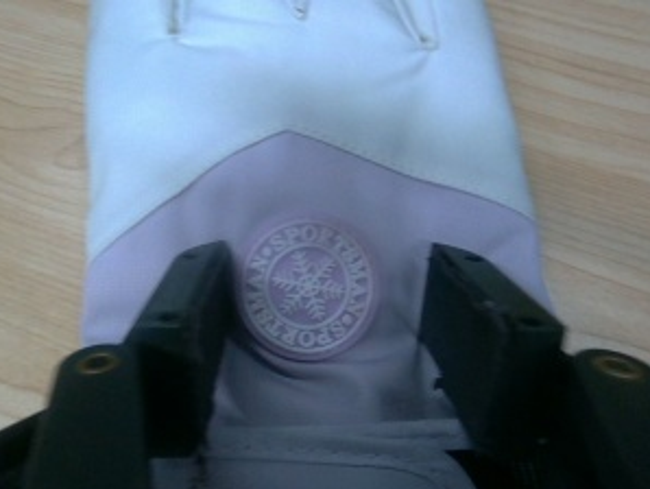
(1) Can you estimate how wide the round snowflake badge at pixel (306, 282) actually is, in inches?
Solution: Probably around 1.1 in.
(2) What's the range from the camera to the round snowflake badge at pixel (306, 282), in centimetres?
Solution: Around 9.6 cm.
